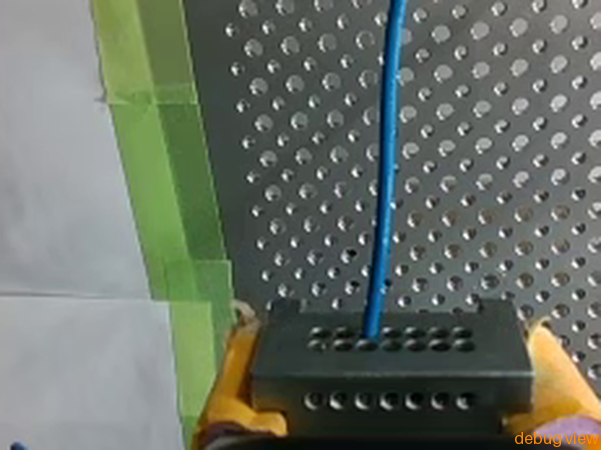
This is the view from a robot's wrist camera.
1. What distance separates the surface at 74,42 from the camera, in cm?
44.3
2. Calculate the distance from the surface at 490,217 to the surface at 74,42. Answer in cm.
24.7
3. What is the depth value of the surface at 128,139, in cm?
45.4
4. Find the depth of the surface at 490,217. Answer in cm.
43.3
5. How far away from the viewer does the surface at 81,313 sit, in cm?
49.9
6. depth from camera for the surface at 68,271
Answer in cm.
49.1
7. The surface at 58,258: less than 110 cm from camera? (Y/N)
Y
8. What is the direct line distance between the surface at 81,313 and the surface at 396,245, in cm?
20.1
